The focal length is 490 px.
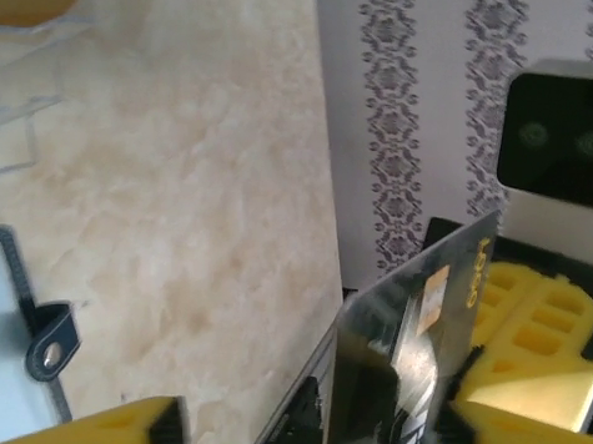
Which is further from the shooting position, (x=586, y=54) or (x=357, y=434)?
(x=586, y=54)

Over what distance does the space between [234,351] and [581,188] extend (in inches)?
12.72

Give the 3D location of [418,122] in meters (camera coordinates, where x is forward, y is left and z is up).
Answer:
(0.656, -0.163, 0.132)

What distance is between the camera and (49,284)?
0.822ft

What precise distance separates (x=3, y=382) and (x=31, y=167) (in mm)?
101

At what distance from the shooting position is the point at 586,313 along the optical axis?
0.132m

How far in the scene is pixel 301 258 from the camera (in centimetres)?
56.2

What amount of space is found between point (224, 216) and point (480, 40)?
1.342 ft

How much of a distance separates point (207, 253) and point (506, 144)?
26.1 cm

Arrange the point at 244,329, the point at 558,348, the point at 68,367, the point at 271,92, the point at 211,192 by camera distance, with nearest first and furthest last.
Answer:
the point at 558,348 < the point at 68,367 < the point at 211,192 < the point at 244,329 < the point at 271,92

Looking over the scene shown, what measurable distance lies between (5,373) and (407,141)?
562mm

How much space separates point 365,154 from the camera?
0.693 metres

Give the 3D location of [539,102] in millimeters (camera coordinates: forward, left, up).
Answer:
(160, -80, 39)

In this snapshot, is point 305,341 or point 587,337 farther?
point 305,341

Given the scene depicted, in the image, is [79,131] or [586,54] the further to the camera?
[586,54]

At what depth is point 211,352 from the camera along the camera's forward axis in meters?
0.387

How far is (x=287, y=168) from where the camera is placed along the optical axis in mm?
525

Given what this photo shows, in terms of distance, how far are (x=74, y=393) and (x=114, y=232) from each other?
0.303ft

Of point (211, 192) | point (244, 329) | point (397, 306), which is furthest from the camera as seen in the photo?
point (244, 329)

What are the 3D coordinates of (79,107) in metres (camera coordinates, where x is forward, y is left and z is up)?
(0.269, 0.117, 0.061)

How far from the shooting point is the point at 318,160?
24.04 inches

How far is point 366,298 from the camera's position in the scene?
6.7 cm

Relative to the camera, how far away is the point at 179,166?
13.82 inches
